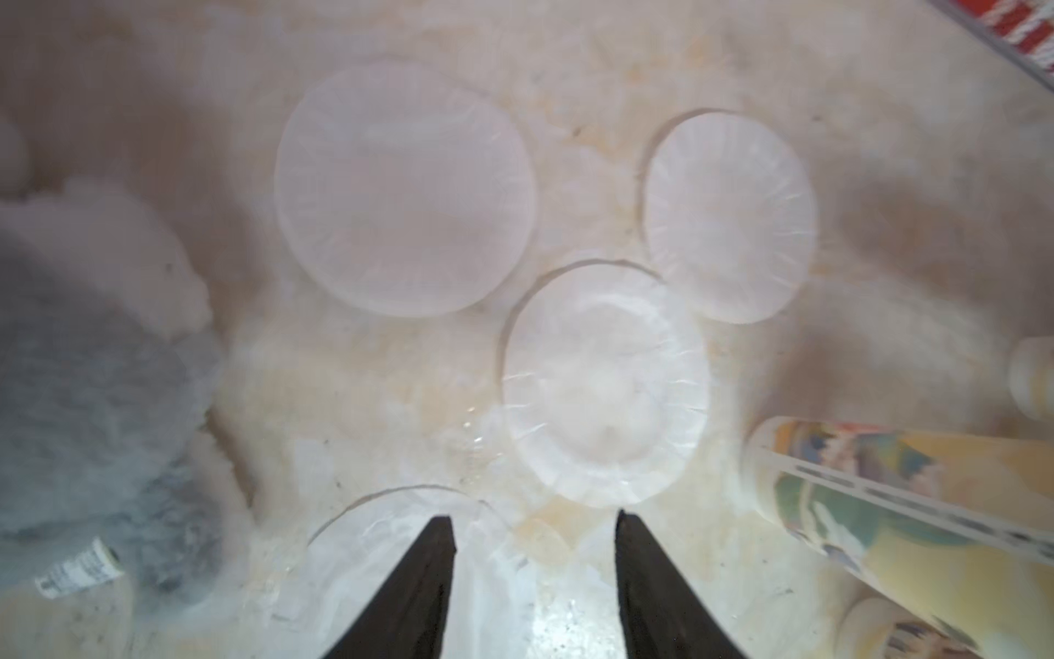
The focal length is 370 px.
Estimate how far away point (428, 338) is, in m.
0.179
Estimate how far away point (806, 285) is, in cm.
23.8
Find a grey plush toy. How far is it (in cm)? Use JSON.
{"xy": [107, 339], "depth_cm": 10.5}
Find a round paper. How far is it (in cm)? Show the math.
Pixel: (408, 197)
Opposite edges: (347, 302), (456, 85)
Size in pixels = √((456 - 347)² + (302 - 85)²) = 243 px
Real size ≈ 11.4 cm
Depth = focal length × real size / size in pixels = 370 × 11.4 / 243 = 17.4 cm
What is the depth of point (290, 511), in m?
0.162
